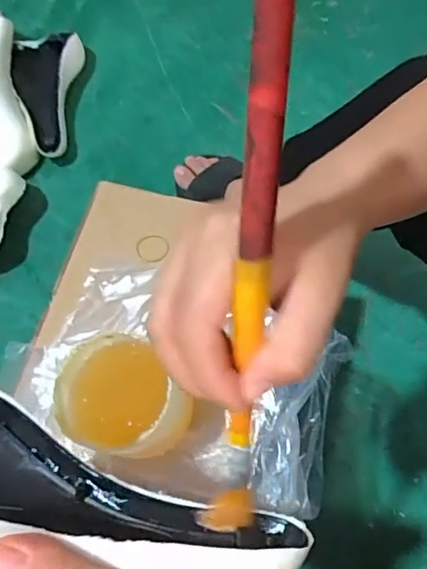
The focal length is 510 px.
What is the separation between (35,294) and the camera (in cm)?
83.3

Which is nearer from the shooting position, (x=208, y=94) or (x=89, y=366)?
(x=89, y=366)

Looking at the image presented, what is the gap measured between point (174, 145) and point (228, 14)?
31.5 centimetres

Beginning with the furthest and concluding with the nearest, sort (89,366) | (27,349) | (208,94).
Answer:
1. (208,94)
2. (27,349)
3. (89,366)

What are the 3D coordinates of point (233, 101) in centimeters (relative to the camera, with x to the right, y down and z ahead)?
(4.6, -32.3, 94.4)

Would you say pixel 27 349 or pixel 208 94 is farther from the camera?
pixel 208 94

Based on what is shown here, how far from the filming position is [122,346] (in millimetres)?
434

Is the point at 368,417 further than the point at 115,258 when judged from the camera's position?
Yes

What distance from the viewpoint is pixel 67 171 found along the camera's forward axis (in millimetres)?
904

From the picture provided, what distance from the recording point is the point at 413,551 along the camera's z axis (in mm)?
605

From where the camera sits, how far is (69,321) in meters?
0.527

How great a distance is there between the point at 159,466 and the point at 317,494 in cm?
14.3

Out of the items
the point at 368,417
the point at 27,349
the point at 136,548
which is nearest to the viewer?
the point at 136,548

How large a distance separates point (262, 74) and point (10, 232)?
76.5cm

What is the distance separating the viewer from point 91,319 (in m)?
0.530

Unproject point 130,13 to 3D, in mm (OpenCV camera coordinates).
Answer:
(-141, -500, 1028)

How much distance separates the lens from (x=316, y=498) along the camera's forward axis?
43.2 centimetres

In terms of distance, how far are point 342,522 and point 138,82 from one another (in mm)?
787

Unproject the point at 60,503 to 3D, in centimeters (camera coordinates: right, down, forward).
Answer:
(-7.7, 11.6, 27.3)

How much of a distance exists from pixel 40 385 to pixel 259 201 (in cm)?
38.9

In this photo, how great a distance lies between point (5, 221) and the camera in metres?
0.814

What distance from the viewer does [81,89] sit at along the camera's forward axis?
0.939 m

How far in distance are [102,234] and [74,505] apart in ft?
1.110
